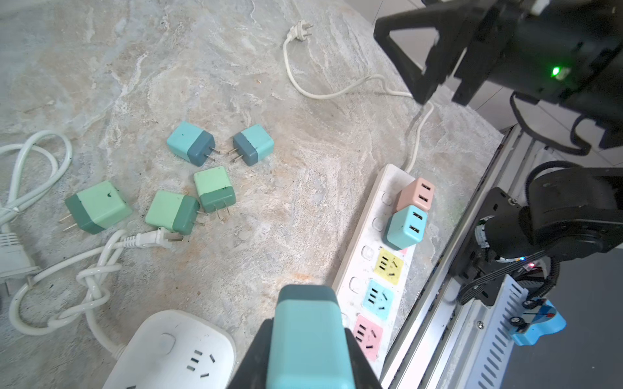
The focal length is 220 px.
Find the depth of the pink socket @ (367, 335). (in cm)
Roughly 24.6 cm
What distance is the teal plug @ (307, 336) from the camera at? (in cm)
Roughly 6.5 cm
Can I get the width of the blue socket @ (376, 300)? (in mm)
Roughly 36 mm
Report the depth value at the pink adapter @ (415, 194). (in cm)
Roughly 27.0 cm
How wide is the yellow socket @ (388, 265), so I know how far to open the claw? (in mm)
Roughly 35 mm
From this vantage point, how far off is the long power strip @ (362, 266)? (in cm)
Roughly 27.2 cm
